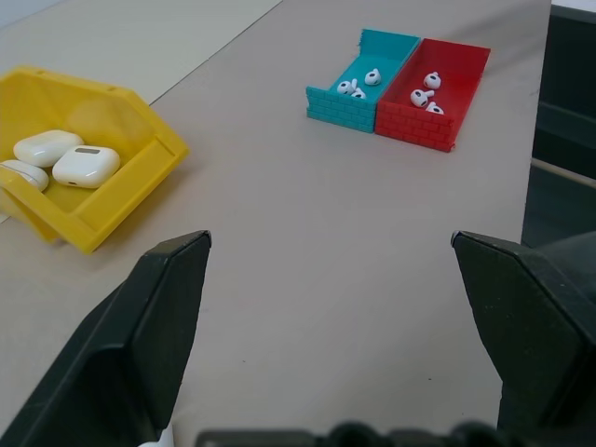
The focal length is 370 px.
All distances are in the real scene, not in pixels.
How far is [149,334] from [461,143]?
328mm

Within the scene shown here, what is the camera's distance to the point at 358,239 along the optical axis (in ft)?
0.87

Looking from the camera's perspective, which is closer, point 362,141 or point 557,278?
point 557,278

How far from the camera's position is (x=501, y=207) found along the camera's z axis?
277 mm

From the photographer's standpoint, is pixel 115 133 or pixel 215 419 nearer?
pixel 215 419

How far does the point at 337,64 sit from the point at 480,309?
40.3 centimetres

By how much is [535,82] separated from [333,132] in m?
0.23

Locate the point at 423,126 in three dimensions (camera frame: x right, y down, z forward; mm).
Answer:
(109, -86, 316)

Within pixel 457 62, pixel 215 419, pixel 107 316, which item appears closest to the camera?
pixel 107 316

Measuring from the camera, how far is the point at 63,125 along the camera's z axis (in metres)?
0.34

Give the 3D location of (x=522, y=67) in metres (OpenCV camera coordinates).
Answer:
(0.254, -0.178, 0.405)

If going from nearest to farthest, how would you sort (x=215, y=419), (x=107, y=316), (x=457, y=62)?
(x=107, y=316)
(x=215, y=419)
(x=457, y=62)

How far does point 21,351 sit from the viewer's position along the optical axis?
231 mm

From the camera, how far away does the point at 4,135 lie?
1.038ft

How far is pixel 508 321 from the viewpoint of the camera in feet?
0.25

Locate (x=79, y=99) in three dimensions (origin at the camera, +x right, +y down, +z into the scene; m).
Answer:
(-0.180, -0.105, 0.298)

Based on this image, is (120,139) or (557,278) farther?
(120,139)

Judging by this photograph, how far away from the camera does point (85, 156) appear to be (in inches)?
12.16

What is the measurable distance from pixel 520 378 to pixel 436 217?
21.4 cm

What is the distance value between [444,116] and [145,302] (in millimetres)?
301

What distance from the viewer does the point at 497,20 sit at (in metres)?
0.48

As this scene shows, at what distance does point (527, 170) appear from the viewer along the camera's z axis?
0.30 metres

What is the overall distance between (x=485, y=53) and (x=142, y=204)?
37.7cm
